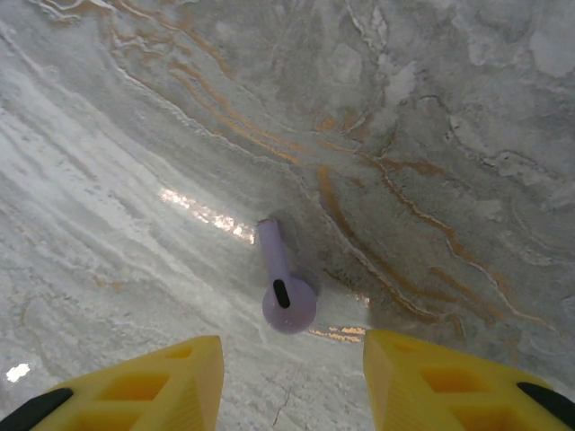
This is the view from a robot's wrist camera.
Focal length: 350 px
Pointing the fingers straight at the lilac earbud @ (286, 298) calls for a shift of 0.2 centimetres left and 1.3 centimetres up.
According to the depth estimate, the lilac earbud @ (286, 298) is 9.2 centimetres from the camera.
